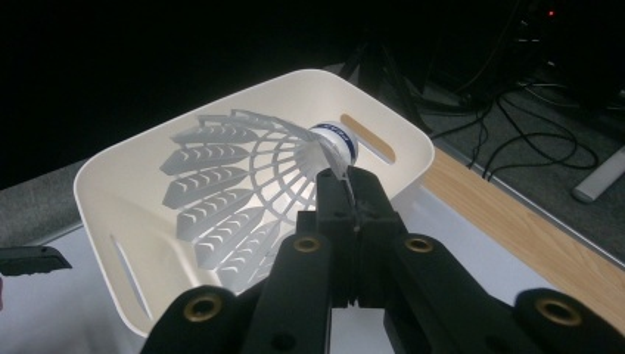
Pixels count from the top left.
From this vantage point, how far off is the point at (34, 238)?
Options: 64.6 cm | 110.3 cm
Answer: 110.3 cm
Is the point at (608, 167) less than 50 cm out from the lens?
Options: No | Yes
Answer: No
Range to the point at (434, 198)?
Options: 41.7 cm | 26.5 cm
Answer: 41.7 cm
